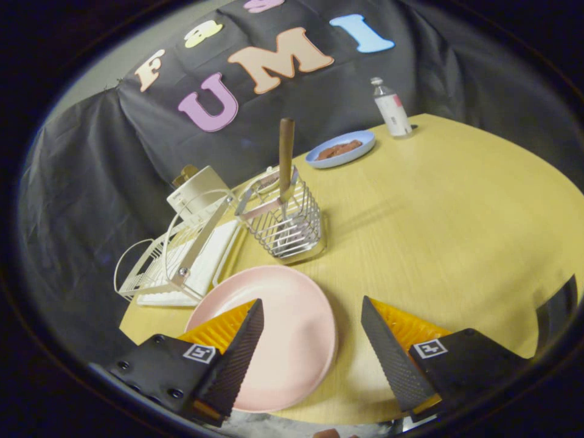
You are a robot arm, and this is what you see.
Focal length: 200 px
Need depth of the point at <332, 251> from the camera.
approx. 228 millimetres

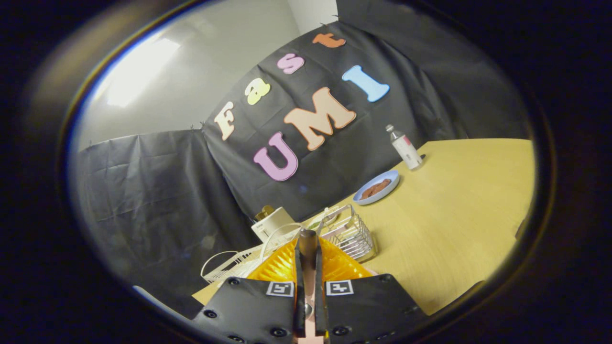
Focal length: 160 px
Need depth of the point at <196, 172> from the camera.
approx. 1008 millimetres

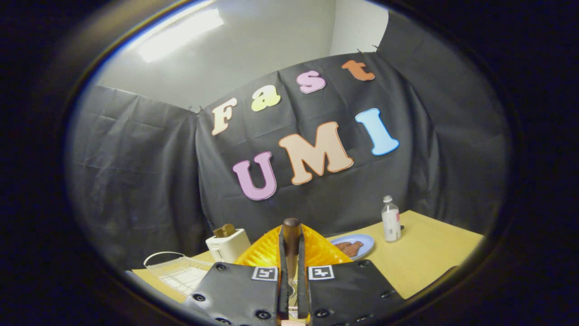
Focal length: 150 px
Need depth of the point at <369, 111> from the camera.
approx. 708 millimetres

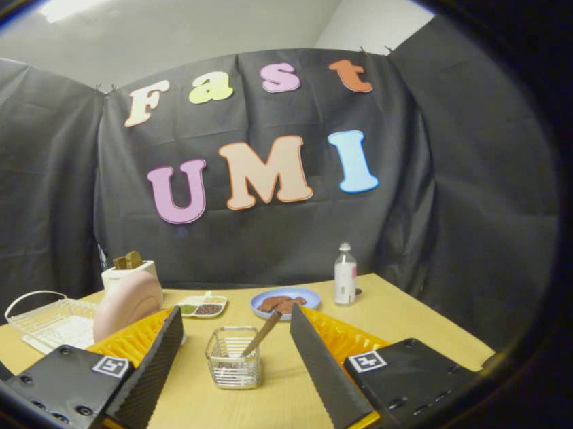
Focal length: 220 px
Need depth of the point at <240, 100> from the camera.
approx. 915 millimetres

